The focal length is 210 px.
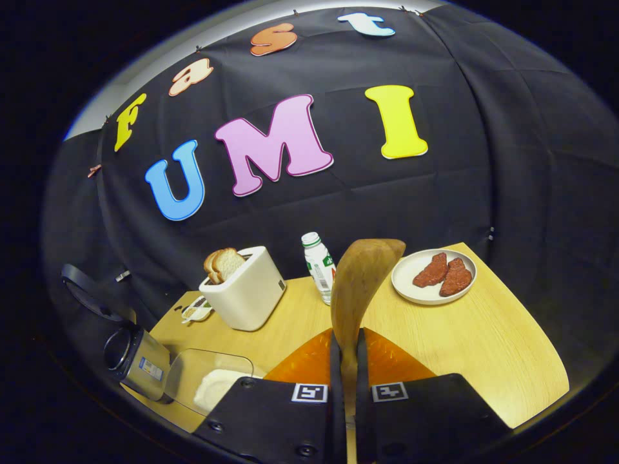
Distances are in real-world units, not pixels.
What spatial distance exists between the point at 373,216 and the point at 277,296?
1.366ft

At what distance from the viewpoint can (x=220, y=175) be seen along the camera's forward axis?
2.239 feet

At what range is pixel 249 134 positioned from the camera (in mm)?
619

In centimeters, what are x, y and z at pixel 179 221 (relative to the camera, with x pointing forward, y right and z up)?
(75.8, -56.2, 5.3)

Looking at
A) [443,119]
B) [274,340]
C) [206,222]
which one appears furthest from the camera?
[206,222]

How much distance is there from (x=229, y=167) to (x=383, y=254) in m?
0.71

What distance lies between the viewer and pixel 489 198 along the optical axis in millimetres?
559

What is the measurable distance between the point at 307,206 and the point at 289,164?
0.17m

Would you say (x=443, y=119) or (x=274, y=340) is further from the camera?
(x=443, y=119)

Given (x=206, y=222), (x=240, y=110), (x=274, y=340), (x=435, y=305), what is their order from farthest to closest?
(x=206, y=222)
(x=240, y=110)
(x=274, y=340)
(x=435, y=305)

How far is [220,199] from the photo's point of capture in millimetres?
715

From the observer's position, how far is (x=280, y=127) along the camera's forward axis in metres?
0.60

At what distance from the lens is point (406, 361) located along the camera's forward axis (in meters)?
0.08

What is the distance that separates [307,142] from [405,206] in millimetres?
400

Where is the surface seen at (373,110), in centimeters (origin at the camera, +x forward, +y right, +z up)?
(53.6, 18.4, 44.7)

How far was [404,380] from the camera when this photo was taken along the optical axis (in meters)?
0.06

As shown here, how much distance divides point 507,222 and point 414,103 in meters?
0.60

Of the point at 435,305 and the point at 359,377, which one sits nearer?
the point at 359,377

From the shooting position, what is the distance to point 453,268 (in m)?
0.38

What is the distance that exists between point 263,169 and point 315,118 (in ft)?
0.83

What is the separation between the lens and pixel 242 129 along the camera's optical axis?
613 millimetres

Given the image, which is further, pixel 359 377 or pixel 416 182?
pixel 416 182

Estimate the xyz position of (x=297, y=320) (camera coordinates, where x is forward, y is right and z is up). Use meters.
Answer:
(0.462, -0.036, -0.242)
